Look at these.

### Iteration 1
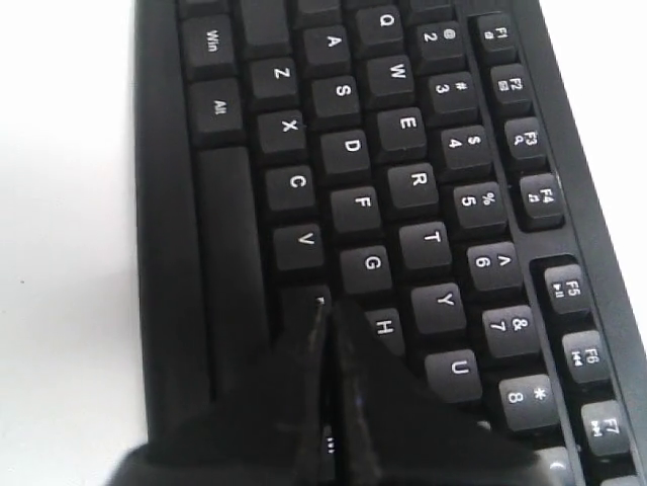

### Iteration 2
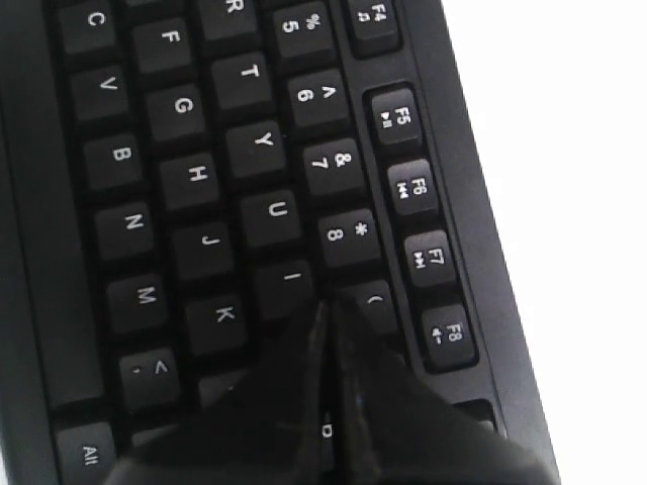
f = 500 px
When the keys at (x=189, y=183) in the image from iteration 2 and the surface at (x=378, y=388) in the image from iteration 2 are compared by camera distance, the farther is the keys at (x=189, y=183) in the image from iteration 2.
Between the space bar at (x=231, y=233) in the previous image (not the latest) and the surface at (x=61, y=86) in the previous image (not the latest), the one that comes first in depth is the space bar at (x=231, y=233) in the previous image (not the latest).
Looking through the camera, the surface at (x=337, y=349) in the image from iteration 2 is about 4 inches away.
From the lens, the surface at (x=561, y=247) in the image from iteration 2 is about 6 inches away.
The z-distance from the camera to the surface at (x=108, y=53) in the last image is 5 inches.
